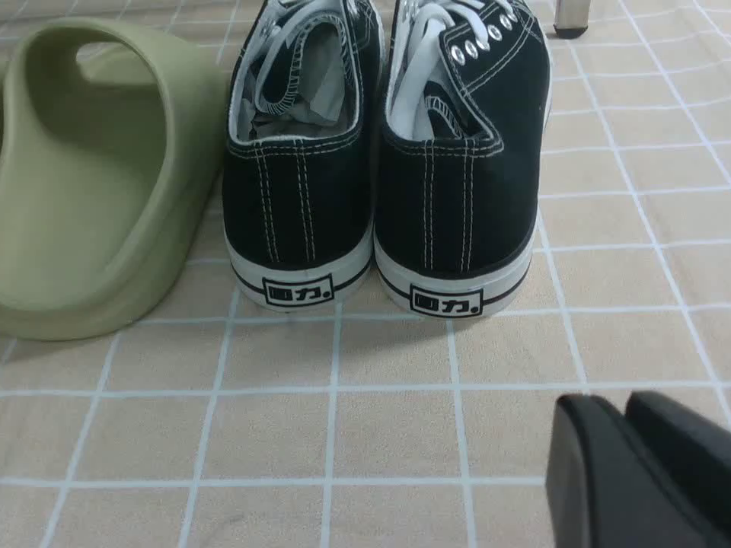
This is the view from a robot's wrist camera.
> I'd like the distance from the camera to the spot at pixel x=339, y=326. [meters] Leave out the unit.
0.301
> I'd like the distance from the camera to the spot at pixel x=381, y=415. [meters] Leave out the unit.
0.266
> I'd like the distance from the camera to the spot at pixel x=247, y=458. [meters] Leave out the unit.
0.255
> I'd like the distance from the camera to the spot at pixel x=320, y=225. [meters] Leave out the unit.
0.277
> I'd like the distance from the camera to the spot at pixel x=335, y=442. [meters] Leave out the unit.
0.258
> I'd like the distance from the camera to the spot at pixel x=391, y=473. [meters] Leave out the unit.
0.248
